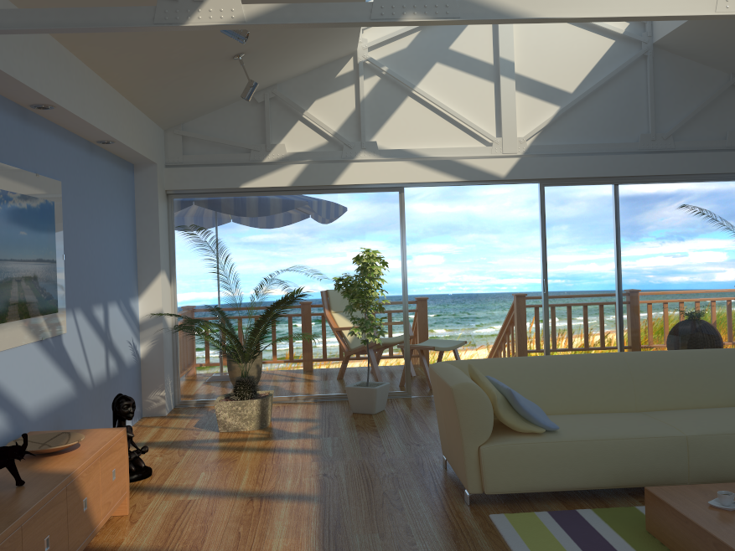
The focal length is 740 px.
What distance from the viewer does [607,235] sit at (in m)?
7.07

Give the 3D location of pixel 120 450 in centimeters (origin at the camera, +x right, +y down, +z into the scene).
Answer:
(-126, 90, 379)

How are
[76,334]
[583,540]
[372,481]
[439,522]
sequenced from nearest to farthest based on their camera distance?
[583,540] → [439,522] → [372,481] → [76,334]

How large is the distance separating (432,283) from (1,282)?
410 inches

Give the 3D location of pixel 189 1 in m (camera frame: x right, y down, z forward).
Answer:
(-0.70, -1.07, 2.88)

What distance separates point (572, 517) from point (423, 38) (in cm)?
477

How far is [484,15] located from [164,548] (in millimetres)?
2735

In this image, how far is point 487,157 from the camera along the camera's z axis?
7.01 m

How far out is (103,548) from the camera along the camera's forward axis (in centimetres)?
345

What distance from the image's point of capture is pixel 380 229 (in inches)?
275

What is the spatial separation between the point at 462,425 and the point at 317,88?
406cm

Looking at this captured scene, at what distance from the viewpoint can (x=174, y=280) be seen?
685 cm

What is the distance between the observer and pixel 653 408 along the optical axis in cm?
453

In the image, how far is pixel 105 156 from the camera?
554 centimetres

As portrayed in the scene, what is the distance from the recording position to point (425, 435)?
5.48 metres

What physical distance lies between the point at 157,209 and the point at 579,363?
3786 millimetres

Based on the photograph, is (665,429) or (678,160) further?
(678,160)

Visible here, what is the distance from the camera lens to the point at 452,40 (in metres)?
6.97

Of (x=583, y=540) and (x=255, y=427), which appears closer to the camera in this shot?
(x=583, y=540)

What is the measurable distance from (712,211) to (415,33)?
330 cm

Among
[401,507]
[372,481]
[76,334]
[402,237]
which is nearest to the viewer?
[401,507]

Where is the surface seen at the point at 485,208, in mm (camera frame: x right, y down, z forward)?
(2153, -1232, 13572)

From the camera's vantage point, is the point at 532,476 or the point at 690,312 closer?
the point at 532,476
